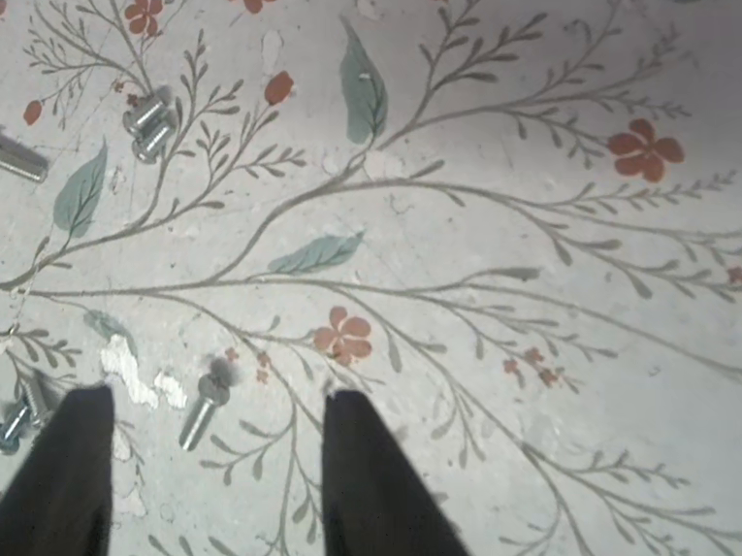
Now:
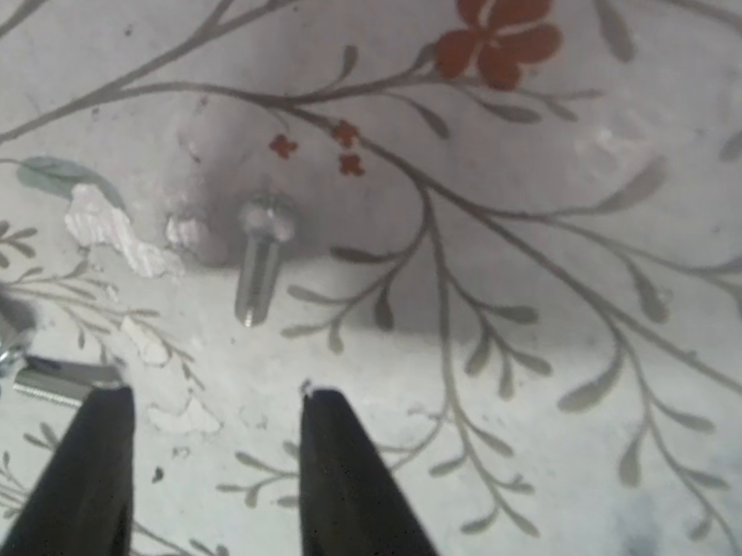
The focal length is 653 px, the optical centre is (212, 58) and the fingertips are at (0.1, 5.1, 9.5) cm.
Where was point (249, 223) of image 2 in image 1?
[202, 389]
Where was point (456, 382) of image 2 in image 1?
[286, 524]
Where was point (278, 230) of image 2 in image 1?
[216, 399]
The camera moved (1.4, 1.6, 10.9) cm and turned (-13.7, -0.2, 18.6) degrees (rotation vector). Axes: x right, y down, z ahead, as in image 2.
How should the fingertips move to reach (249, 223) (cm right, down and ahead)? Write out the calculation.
Match in image 1: (202, 389)
Lens distortion: small, but non-square pixels can throw off triangulation
Depth ~ 11.2 cm
Right of the camera ~ 0.6 cm
Down from the camera ~ 2.6 cm
Offset = (right, down, depth) - fingertips = (0.6, 2.6, 11.2) - (0.1, 5.1, 9.5) = (0.5, -2.5, 1.7) cm
Between the fingers? no
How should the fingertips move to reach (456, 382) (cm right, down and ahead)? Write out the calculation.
Match in image 1: (286, 524)
Lens distortion: small, but non-square pixels can throw off triangulation
Depth ~ 11.1 cm
Right of the camera ~ 4.2 cm
Down from the camera ~ 5.1 cm
Offset = (right, down, depth) - fingertips = (4.2, 5.1, 11.1) - (0.1, 5.1, 9.5) = (4.1, 0.0, 1.6) cm
Between the fingers? maybe
